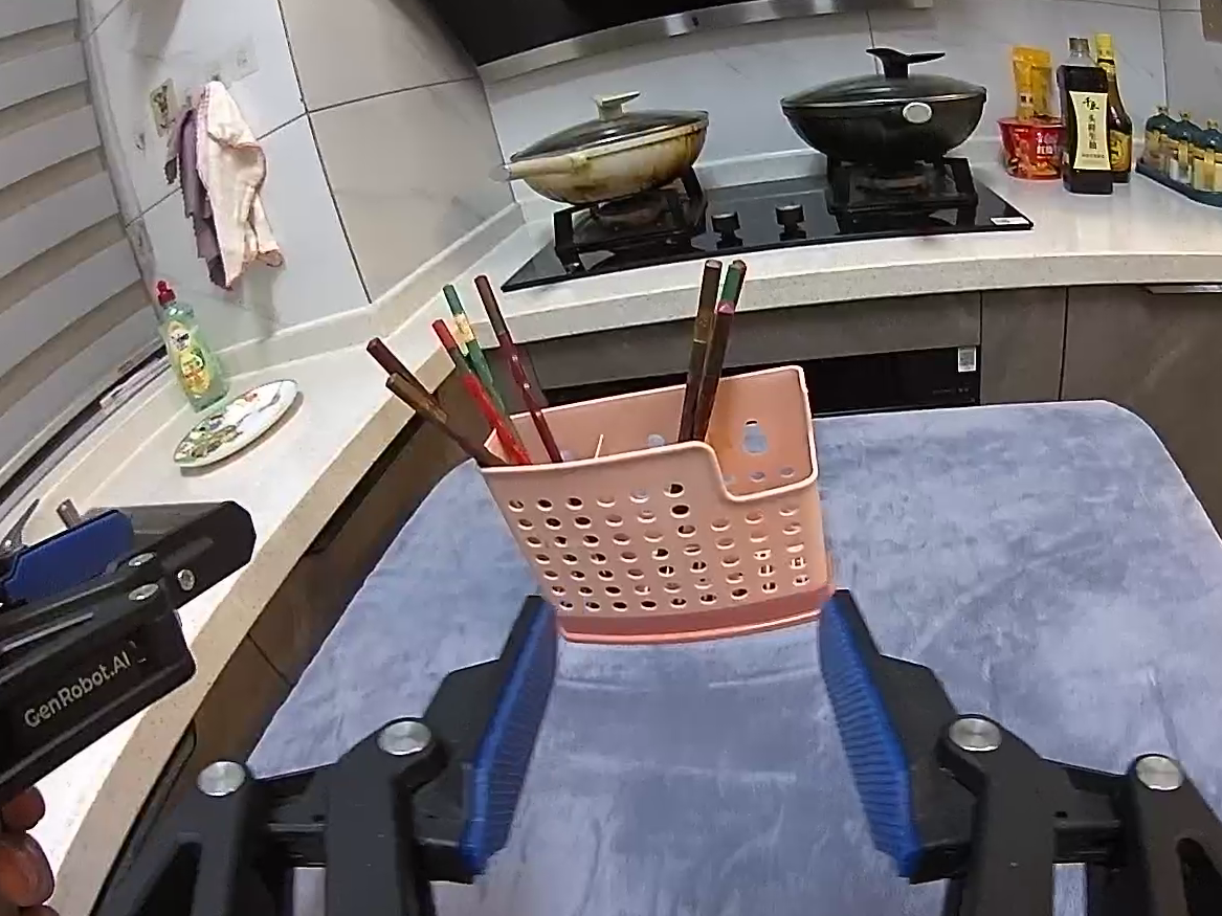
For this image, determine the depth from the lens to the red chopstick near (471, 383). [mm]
377
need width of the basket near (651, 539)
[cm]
17.8
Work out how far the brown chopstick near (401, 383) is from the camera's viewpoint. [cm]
30.0
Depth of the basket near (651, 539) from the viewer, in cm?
36.3
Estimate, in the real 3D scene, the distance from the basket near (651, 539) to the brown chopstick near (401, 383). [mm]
160
